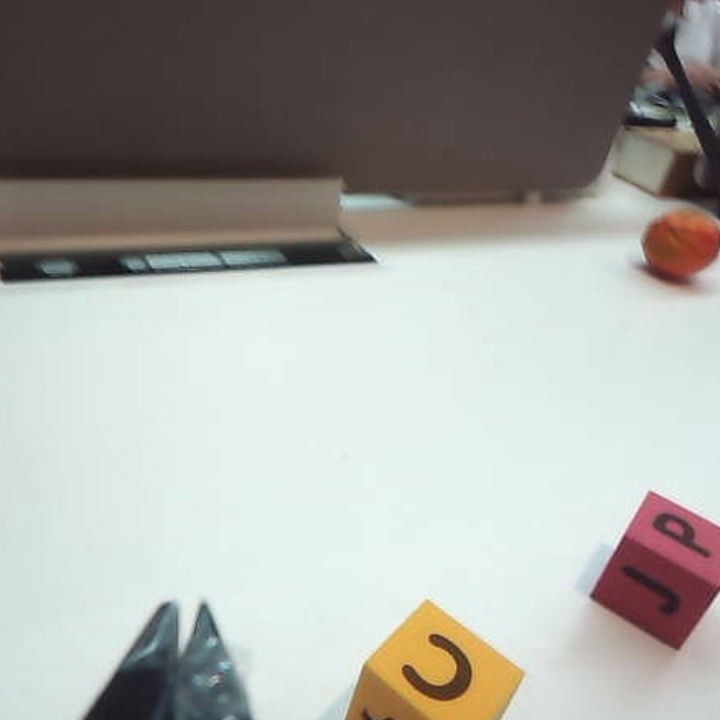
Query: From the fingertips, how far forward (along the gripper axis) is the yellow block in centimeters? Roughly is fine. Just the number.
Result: 14
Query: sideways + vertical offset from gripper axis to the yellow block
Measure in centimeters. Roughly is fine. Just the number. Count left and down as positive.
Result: -8, 19
